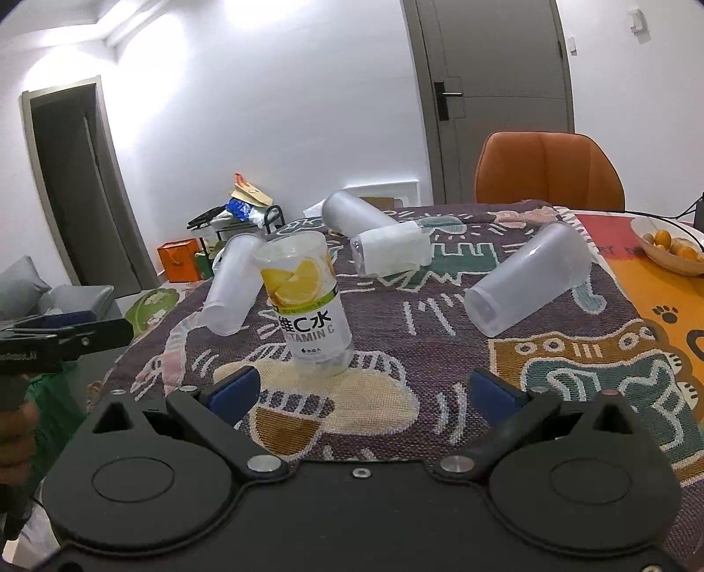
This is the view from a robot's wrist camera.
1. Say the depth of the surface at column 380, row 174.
1.873m
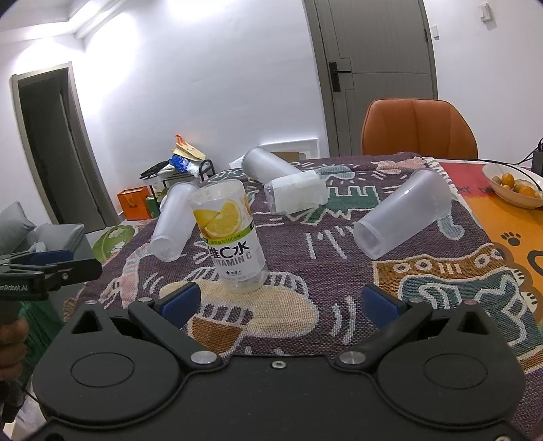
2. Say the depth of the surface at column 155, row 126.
2.047m
